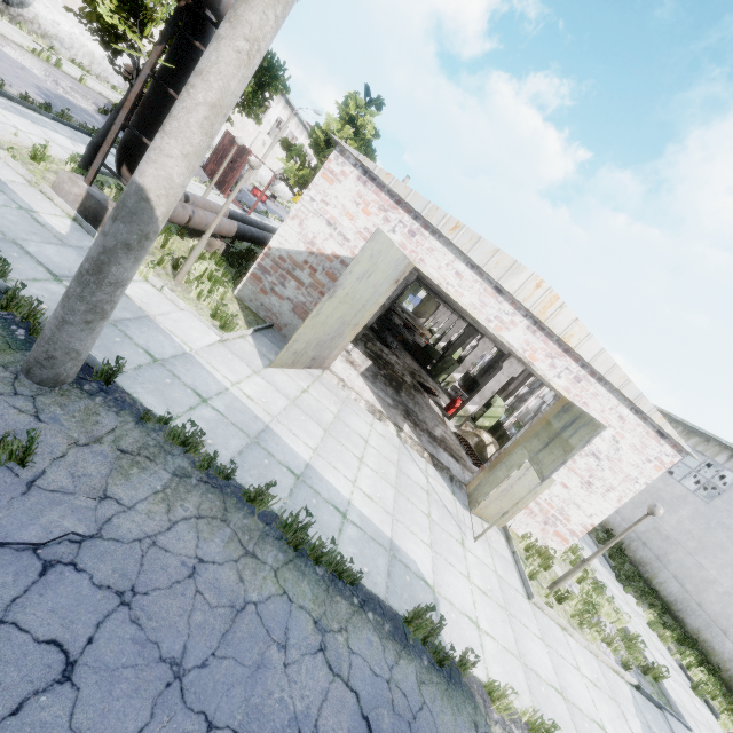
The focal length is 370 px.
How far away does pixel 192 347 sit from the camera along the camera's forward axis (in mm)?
6980

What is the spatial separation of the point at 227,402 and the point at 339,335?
3993mm

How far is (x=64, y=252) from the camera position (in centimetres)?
654

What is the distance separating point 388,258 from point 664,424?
8.56 metres

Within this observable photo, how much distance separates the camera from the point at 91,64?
23703 millimetres

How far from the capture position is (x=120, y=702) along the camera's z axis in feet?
8.74

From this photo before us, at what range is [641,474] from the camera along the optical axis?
10391 millimetres

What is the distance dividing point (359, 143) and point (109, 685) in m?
24.4

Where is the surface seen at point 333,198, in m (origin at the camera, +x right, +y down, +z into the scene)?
(-0.87, -4.50, 9.82)

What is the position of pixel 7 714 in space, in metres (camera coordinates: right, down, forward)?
(-2.24, 2.17, 2.29)

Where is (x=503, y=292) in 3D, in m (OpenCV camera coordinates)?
(3.66, -1.98, 9.80)

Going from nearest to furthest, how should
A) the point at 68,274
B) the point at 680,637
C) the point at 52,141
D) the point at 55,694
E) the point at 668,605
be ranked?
the point at 55,694
the point at 68,274
the point at 52,141
the point at 680,637
the point at 668,605

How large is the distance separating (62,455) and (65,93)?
66.4 ft

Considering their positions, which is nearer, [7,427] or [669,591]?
[7,427]

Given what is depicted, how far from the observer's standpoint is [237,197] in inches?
1054

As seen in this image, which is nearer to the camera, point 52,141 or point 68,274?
point 68,274

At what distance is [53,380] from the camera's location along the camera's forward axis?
423 centimetres

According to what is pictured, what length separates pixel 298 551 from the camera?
479 centimetres

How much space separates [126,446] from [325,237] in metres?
7.47

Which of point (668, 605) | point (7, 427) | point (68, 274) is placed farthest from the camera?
point (668, 605)

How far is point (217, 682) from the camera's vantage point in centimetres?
315

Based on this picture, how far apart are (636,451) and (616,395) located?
1772mm

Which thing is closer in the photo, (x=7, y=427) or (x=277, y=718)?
(x=277, y=718)
